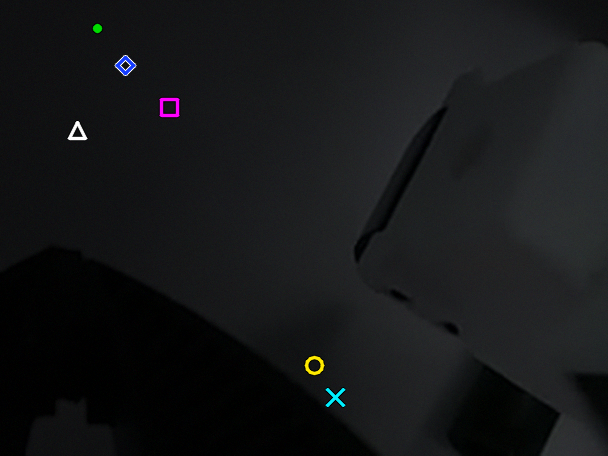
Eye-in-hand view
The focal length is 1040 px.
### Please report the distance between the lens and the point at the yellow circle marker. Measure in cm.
23.6

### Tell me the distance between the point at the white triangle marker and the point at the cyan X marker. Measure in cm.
8.8

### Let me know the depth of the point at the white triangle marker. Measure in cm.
25.0

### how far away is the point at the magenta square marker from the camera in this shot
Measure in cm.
25.6

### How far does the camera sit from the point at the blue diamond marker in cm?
26.0

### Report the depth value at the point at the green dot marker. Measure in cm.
26.3

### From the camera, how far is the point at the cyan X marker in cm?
23.3

